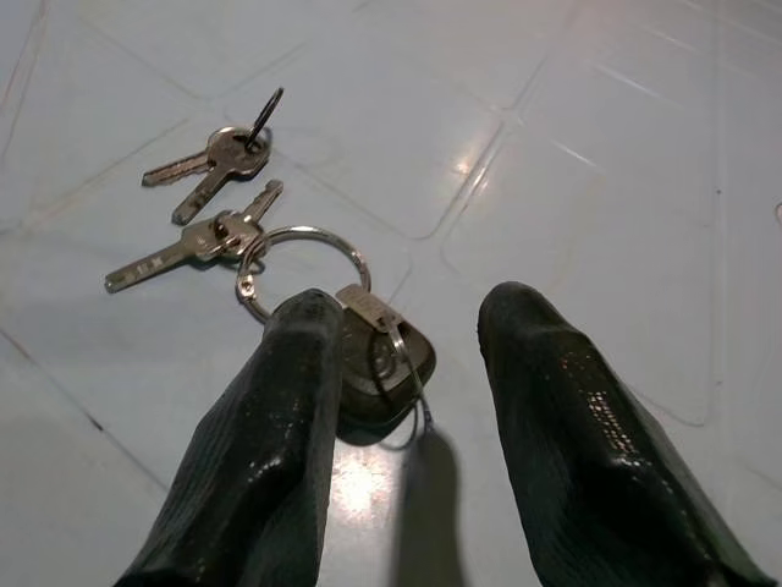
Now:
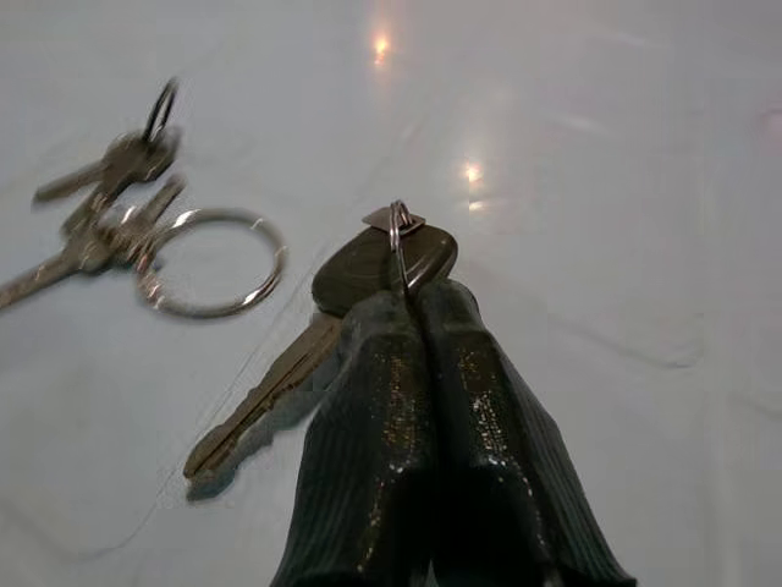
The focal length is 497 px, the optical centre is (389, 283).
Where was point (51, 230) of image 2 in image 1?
[163, 219]
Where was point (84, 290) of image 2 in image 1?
[194, 281]
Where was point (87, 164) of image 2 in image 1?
[189, 155]
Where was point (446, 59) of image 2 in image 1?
[509, 98]
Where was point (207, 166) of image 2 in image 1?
[299, 175]
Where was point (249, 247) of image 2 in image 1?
[344, 264]
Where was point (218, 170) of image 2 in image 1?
[309, 180]
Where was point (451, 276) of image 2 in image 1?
hidden
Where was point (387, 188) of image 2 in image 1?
[461, 224]
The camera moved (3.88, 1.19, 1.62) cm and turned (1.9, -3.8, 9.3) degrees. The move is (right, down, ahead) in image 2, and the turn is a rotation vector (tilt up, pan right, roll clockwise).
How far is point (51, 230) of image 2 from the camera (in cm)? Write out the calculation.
Match in image 1: (163, 219)
Lens distortion: small
Corrected for the turn = (163, 219) rotated by (-1.9, 3.8, -9.3) degrees = (196, 271)
Shift in x = 196 - 51 = 145 px
Pixels from centre = 196 - 389 = -193 px
Depth = (focal length * move right - pixels from centre * move ahead) / shift = (497 * 3.88 - (-193) * 1.62) / 145 = (1928.36 - (-312.66)) / 145 = 2241.02 / 145 = 15.5 cm
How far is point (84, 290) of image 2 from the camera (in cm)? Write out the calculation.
Match in image 1: (194, 281)
Lens distortion: small
Corrected for the turn = (194, 281) rotated by (-1.9, 3.8, -9.3) degrees = (234, 326)
Shift in x = 234 - 84 = 150 px
Pixels from centre = 234 - 389 = -155 px
Depth = (focal length * move right - pixels from centre * move ahead) / shift = (497 * 3.88 - (-155) * 1.62) / 150 = (1928.36 - (-251.1)) / 150 = 2179.46 / 150 = 14.5 cm
